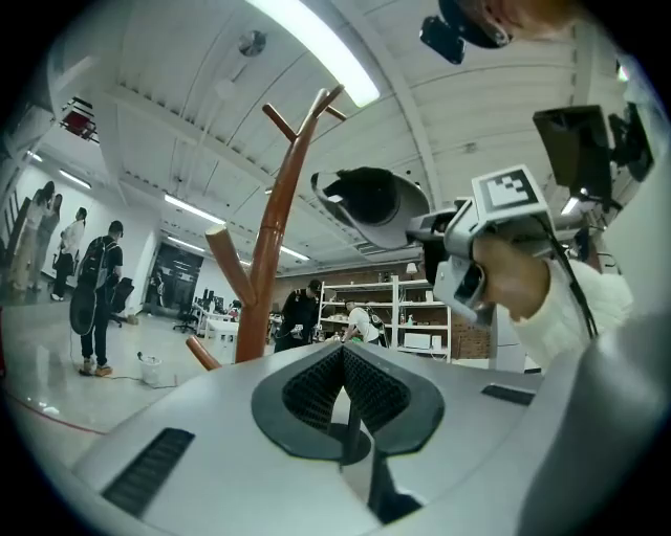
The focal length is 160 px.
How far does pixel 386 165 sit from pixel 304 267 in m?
3.75

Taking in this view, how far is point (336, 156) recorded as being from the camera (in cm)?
156.9

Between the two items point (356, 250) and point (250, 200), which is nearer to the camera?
point (250, 200)

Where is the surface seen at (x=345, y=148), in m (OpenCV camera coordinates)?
(0.094, -1.283, 1.452)

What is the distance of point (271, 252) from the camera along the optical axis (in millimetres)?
168

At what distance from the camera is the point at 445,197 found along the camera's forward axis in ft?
6.10

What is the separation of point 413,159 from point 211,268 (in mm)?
5544

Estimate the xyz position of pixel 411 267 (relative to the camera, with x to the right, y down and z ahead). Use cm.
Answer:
(137.3, -1.0, 274.7)

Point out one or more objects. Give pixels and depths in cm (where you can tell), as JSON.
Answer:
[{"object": "stand", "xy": [266, 273], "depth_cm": 16.1}, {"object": "cap", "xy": [372, 204]}]

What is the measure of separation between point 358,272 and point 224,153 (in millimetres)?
3482

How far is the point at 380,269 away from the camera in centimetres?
366.7

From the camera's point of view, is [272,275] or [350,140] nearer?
[272,275]

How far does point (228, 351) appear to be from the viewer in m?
2.65

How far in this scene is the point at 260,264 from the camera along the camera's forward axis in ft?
0.52

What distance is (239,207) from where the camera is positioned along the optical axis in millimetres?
2597

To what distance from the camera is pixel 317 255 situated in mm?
4257

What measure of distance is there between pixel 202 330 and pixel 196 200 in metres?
3.27

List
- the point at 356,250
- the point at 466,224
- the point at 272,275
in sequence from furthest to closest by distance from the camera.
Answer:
1. the point at 356,250
2. the point at 272,275
3. the point at 466,224
